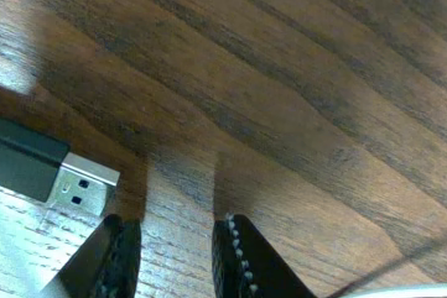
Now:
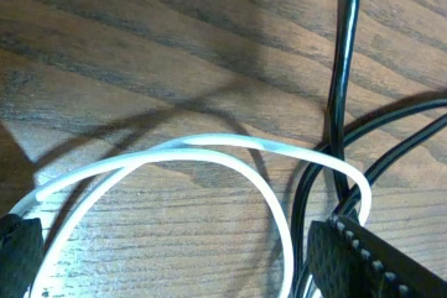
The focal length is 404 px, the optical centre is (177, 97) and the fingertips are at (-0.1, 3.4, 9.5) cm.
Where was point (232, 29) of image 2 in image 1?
out of view
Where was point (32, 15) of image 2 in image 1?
[373, 106]
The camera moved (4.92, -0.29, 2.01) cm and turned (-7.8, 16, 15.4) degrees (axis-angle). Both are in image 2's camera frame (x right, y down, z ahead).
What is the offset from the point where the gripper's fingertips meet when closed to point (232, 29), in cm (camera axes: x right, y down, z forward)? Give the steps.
In image 1: out of view, so can't triangulate
Depth ≈ 11.4 cm
Right of the camera = (x - centre x) · depth / focal length = (232 - 177) · 11.4 / 404 = 1.6 cm
Down from the camera = (y - centre y) · depth / focal length = (29 - 97) · 11.4 / 404 = -1.9 cm
Offset = (right, down, depth) - fingertips = (1.6, -1.9, 11.4) - (-0.1, 3.4, 9.5) = (1.7, -5.3, 1.9) cm
Between the fingers? no
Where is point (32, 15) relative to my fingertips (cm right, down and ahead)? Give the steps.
In image 1: (373, 106)
Lens distortion: small
Without the rotation = (373, 106) rotated by (7.8, -16, -15.4) degrees = (239, 18)
Disparity in x = 239 - 32 = 207 px
Pixels from centre = 239 - 177 = 62 px
Depth = (focal length · move right - pixels from centre · move ahead) / disparity = (404 · 4.92 - 62 · 2.01) / 207 = (1987.68 - 124.62) / 207 = 1863.06 / 207 = 9.0 cm
Right of the camera = (x - centre x) · depth / focal length = (32 - 177) · 9.0 / 404 = -3.2 cm
Down from the camera = (y - centre y) · depth / focal length = (15 - 97) · 9.0 / 404 = -1.8 cm
Offset = (right, down, depth) - fingertips = (-3.2, -1.8, 9.0) - (-0.1, 3.4, 9.5) = (-3.1, -5.2, -0.5) cm
Between the fingers? no
